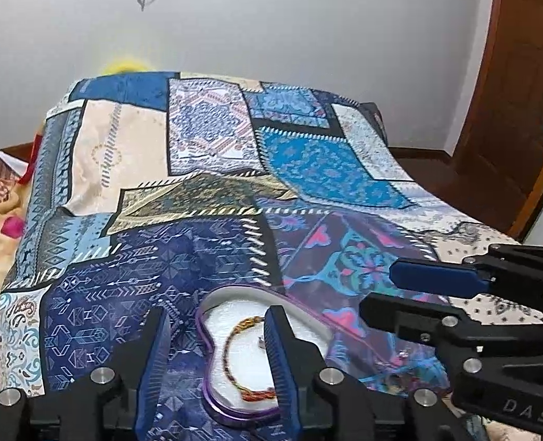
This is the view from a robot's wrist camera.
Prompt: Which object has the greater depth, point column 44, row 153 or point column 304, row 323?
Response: point column 44, row 153

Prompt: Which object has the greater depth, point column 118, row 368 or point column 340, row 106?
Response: point column 340, row 106

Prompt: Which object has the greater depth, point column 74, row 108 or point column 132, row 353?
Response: point column 74, row 108

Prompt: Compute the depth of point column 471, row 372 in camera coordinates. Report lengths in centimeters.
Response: about 8.8 cm

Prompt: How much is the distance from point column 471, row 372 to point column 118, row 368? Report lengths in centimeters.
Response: about 11.6 cm

